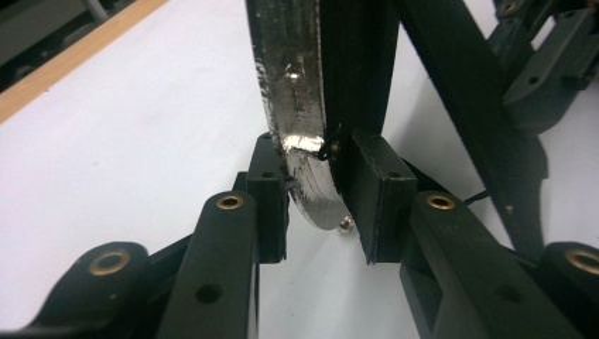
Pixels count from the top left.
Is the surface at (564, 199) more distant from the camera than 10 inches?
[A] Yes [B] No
[B] No
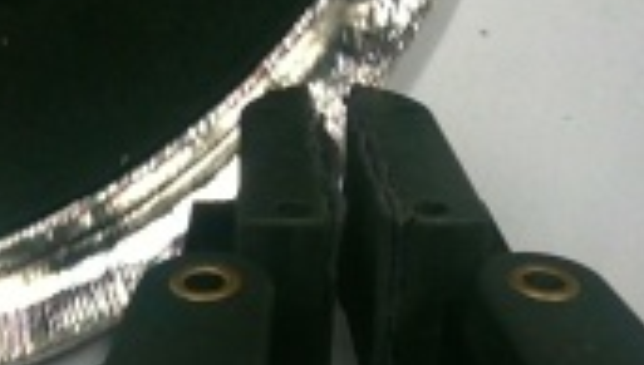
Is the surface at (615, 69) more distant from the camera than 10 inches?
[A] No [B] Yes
[A] No
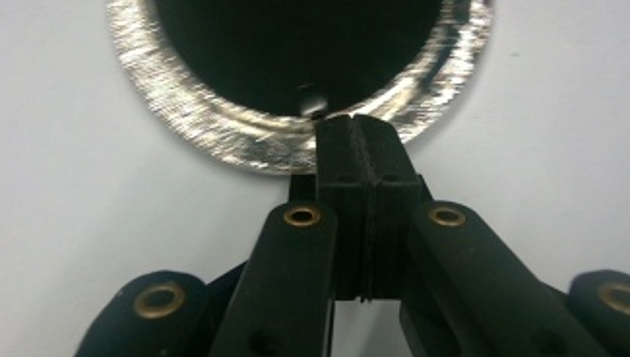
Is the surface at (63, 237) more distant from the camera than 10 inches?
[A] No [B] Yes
[A] No
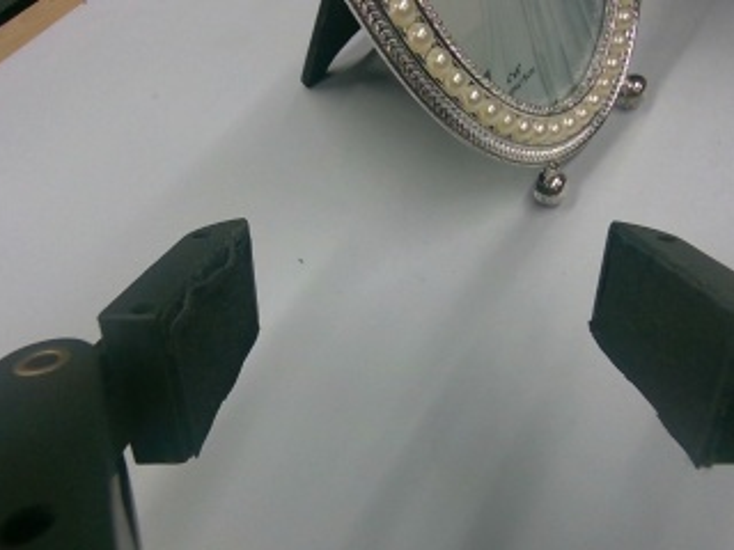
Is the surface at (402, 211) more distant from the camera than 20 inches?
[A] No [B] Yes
[A] No
